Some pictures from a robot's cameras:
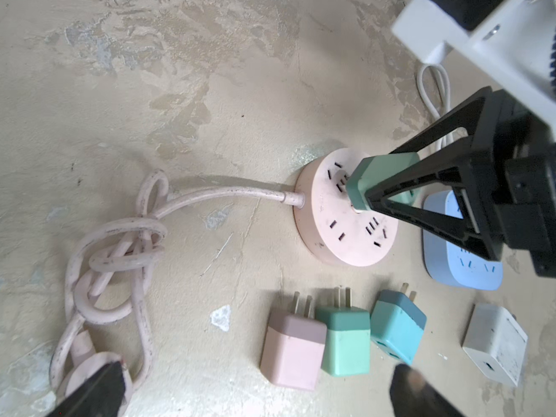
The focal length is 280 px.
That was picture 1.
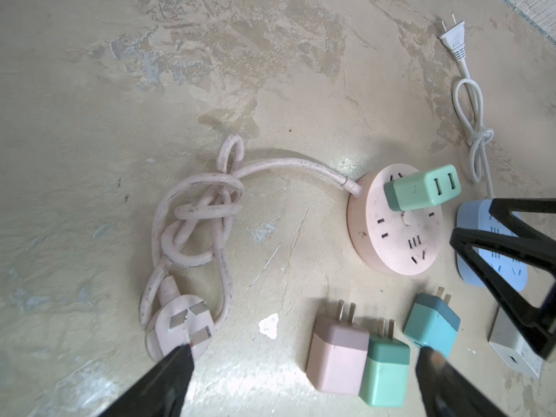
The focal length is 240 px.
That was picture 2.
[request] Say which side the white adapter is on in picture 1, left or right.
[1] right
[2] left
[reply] 1
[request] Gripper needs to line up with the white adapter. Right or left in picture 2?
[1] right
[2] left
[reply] 2
